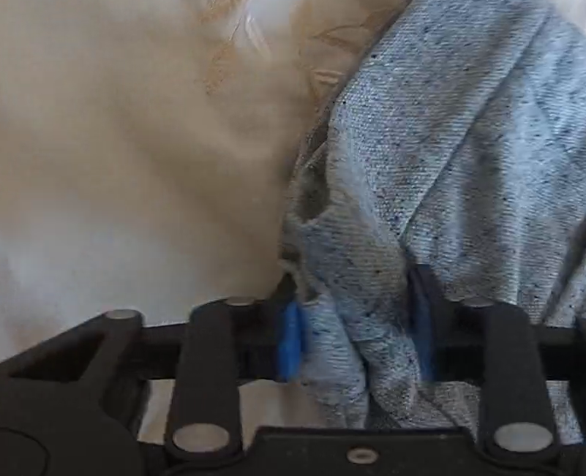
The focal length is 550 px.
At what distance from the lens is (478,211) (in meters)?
0.170

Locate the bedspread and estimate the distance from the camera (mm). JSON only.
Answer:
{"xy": [30, 38], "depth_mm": 157}

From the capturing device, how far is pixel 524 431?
0.202ft

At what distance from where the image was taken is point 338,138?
0.494 ft

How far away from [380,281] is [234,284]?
0.050 meters

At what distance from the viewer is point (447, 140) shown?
0.167 meters

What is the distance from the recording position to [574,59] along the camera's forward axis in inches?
7.07

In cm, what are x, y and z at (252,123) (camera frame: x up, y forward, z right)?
(3.7, 17.8, -1.4)

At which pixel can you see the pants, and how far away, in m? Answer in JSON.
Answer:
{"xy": [543, 141], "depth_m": 0.175}

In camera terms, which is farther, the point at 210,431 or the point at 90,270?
the point at 90,270

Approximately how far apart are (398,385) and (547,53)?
0.130 meters

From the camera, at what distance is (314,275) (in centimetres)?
14.7

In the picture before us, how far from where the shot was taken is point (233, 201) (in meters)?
0.174

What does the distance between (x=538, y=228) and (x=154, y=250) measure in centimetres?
12.8

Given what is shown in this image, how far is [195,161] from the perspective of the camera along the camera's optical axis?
0.172m

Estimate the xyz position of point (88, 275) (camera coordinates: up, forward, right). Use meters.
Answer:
(-0.013, 0.163, -0.064)

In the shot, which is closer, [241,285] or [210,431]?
[210,431]

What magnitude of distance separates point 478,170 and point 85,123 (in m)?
0.129
